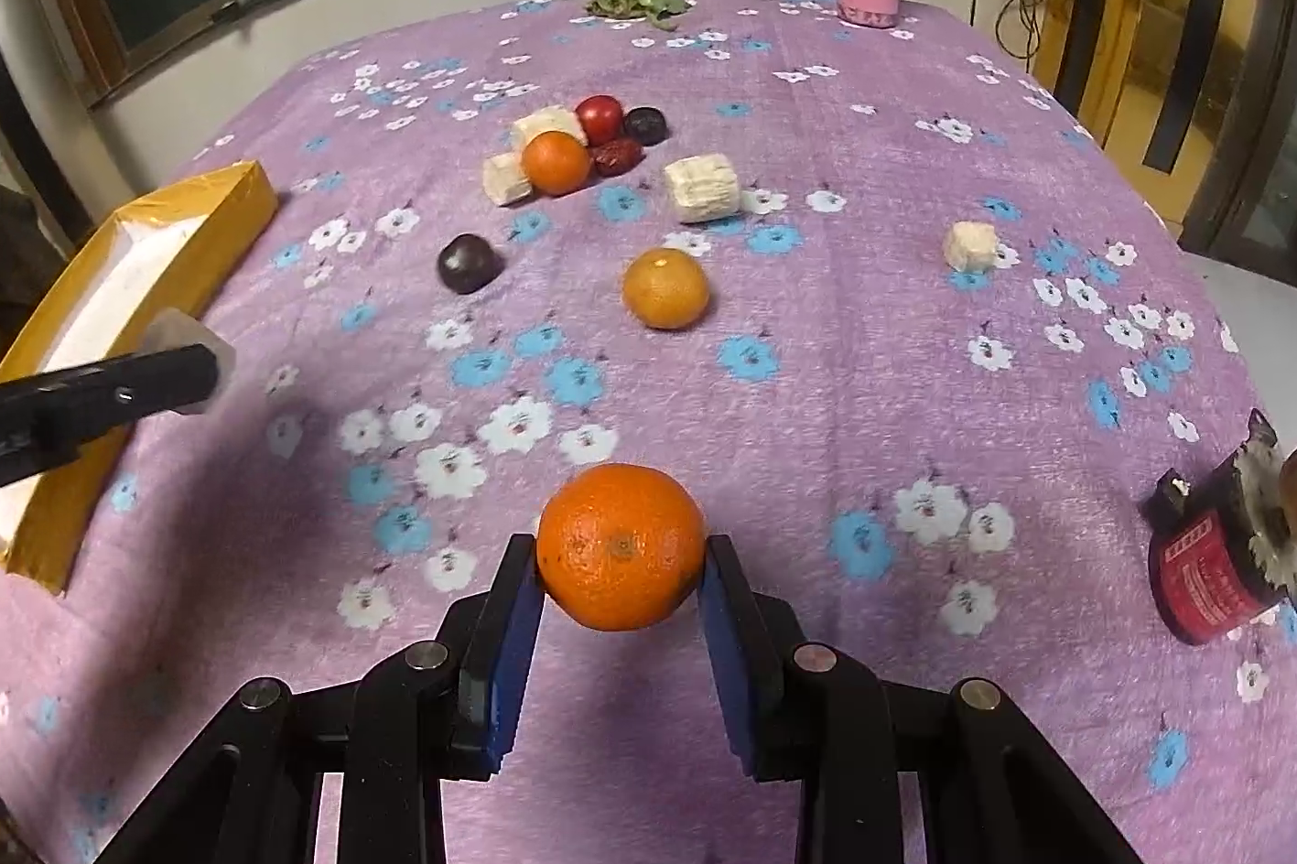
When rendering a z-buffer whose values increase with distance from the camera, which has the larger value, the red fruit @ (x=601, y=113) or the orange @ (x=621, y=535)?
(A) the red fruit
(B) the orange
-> (A)
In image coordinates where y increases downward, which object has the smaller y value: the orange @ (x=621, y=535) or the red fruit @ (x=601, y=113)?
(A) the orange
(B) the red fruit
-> (B)
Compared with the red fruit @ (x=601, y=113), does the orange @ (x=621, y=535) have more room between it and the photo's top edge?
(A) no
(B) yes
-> (B)
